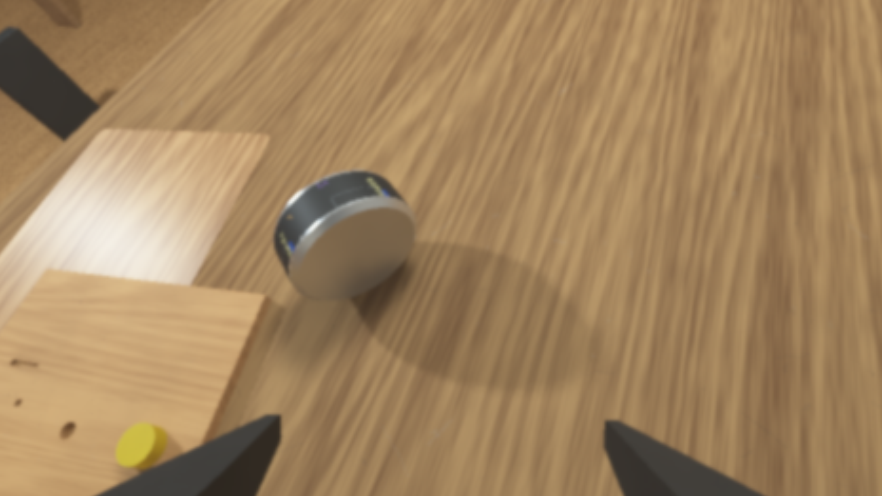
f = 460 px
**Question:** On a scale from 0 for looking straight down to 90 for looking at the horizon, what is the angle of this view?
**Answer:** 32 deg.

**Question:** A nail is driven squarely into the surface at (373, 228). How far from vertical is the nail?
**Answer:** 90 deg.

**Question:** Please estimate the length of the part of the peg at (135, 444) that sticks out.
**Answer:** 1.1 centimeters.

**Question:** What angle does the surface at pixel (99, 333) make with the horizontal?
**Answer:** 0 deg.

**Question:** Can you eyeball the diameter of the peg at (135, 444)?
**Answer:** 2.3 centimeters.

